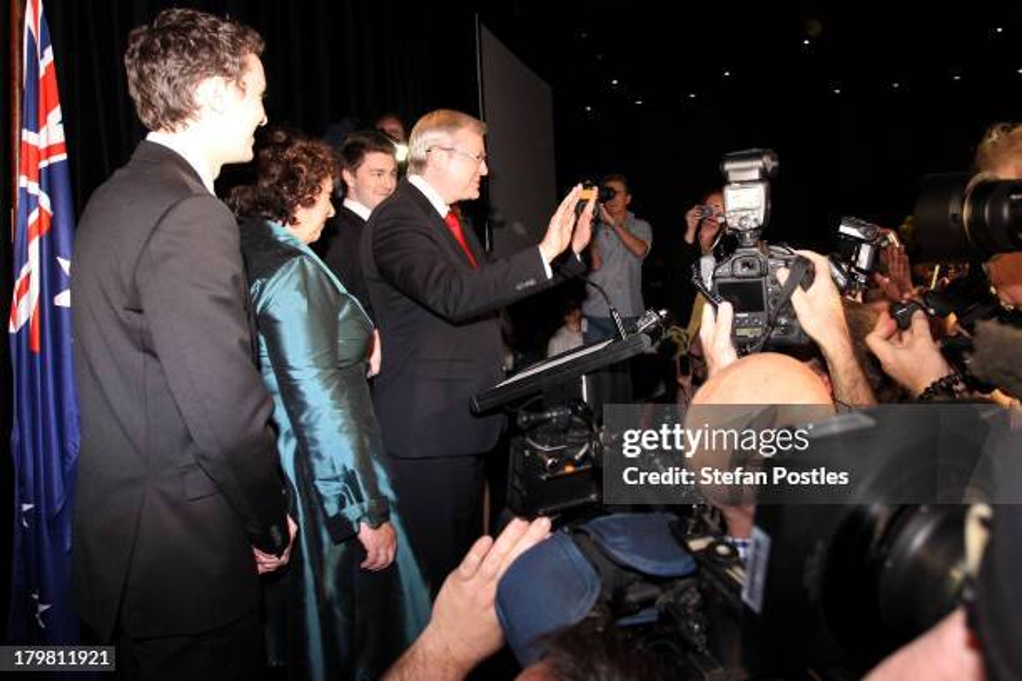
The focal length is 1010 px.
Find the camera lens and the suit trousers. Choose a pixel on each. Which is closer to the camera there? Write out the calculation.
Camera lens: at (967, 217), depth ≈ 131.6 cm
Suit trousers: at (440, 509), depth ≈ 226.3 cm
Comparison: 131.6 < 226.3
Answer: camera lens
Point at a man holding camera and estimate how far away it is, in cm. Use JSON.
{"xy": [615, 281], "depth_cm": 473.8}
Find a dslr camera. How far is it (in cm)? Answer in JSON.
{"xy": [755, 259], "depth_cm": 160.7}
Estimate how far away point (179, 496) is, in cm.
158.4
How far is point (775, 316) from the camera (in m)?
1.582
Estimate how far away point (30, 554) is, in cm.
214.7
